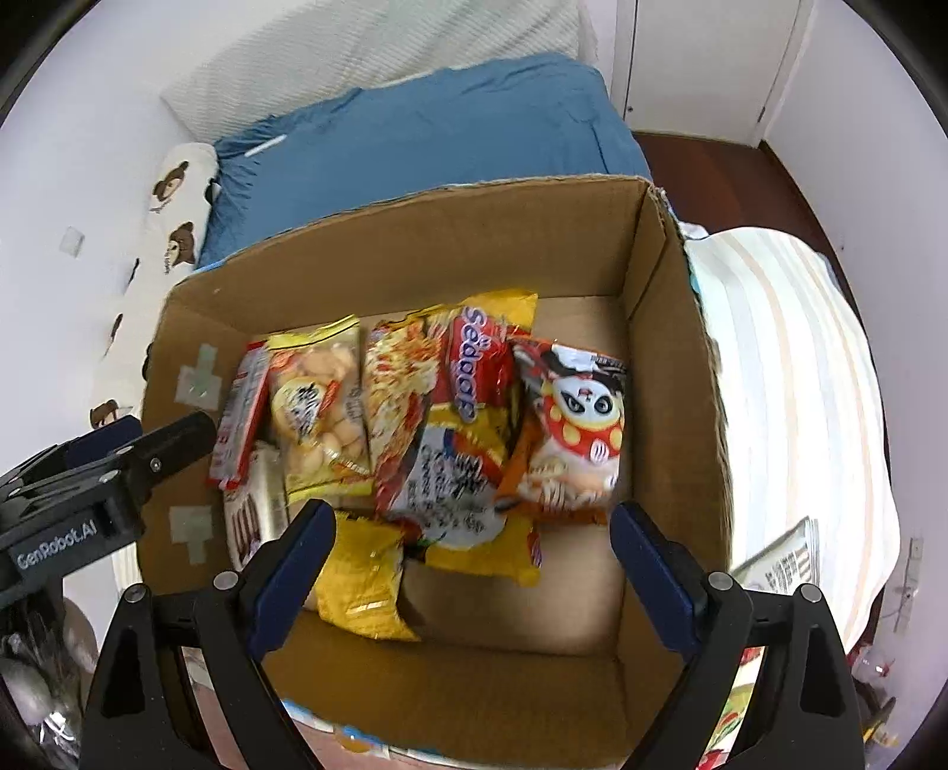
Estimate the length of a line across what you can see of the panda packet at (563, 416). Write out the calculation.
Actual span ≈ 9.7 cm
Endpoints: (556, 521), (569, 346)
Span in pixels = √((569 − 556)² + (521 − 346)²) = 175 px
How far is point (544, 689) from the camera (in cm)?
15.5
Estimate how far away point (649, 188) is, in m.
0.119
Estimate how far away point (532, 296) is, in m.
0.191
